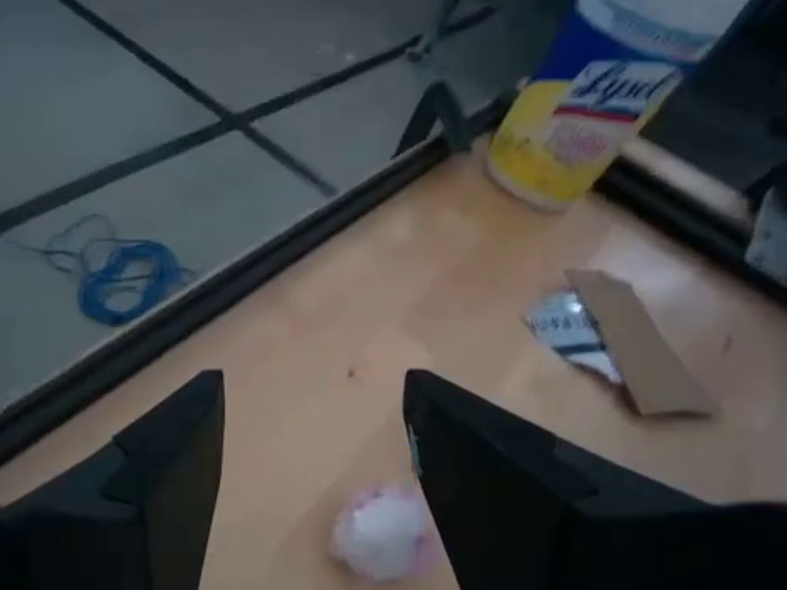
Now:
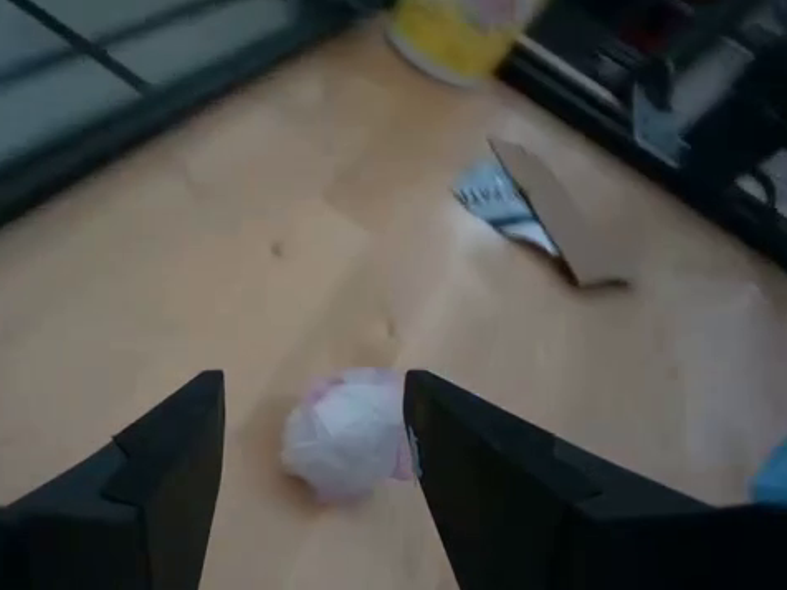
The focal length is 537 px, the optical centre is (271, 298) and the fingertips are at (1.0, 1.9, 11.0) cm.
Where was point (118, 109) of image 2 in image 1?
[245, 262]
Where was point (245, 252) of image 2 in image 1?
[322, 376]
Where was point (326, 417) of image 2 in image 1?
[360, 523]
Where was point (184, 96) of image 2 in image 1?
[295, 245]
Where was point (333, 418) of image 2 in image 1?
[365, 525]
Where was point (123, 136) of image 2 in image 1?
[246, 283]
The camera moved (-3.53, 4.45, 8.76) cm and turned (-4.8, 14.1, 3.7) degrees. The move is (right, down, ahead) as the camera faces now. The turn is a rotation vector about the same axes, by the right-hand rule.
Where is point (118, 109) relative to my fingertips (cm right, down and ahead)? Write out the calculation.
In image 1: (245, 262)
Lens distortion: small
With the camera's turn undone = (245, 262) rotated by (4.8, -14.1, -3.7) degrees = (103, 220)
Shift in y = 220 − 109 = 111 px
Pixels from centre = 220 − 298 = -78 px
Depth = (focal length × move down − pixels from centre × move ahead) / shift = (537 × 4.45 − (-78) × 8.76) / 111 = (2389.65 − (-683.28)) / 111 = 3072.93 / 111 = 27.7 cm
Right of the camera = (x − centre x) × depth / focal length = (118 − 271) × 27.7 / 537 = -7.9 cm
Down from the camera = (y − centre y) × depth / focal length = (109 − 298) × 27.7 / 537 = -9.7 cm
From the fingertips = (right, down, depth) − fingertips = (-7.9, -9.7, 27.7) − (1.0, 1.9, 11.0) = (-8.9, -11.6, 16.7) cm
If I closed now, would that point be between the fingertips? no
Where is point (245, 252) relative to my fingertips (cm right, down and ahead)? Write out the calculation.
In image 1: (322, 376)
Lens distortion: small
With the camera's turn undone = (322, 376) rotated by (4.8, -14.1, -3.7) degrees = (193, 331)
Shift in y = 331 − 252 = 79 px
Pixels from centre = 331 − 298 = 33 px
Depth = (focal length × move down − pixels from centre × move ahead) / shift = (537 × 4.45 − 33 × 8.76) / 79 = (2389.65 − 289.08) / 79 = 2100.57 / 79 = 26.6 cm
Right of the camera = (x − centre x) × depth / focal length = (245 − 271) × 26.6 / 537 = -1.3 cm
Down from the camera = (y − centre y) × depth / focal length = (252 − 298) × 26.6 / 537 = -2.3 cm
From the fingertips = (right, down, depth) − fingertips = (-1.3, -2.3, 26.6) − (1.0, 1.9, 11.0) = (-2.3, -4.2, 15.6) cm
If I closed now, would that point be between the fingertips? no
